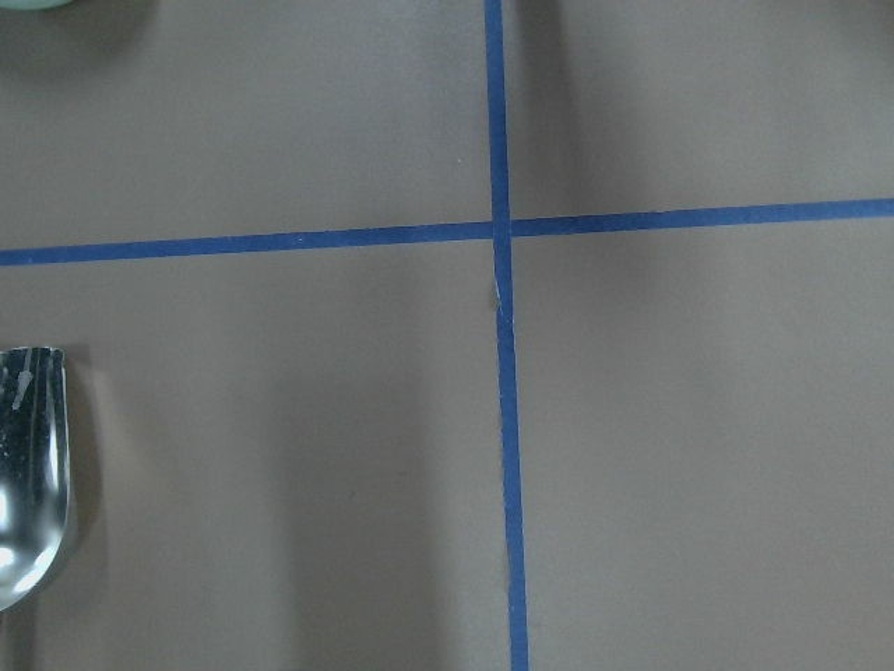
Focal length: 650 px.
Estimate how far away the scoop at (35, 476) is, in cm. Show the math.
Actual span ≈ 13.6 cm
Edge pixels: (35, 348), (35, 586)
Apparent span = 586 - 348 = 238 px
Depth = focal length × actual span / apparent span = 650 × 13.6 / 238 = 37.1 cm
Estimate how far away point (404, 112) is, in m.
0.379
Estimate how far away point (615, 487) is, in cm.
36.3
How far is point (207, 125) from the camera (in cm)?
38.9
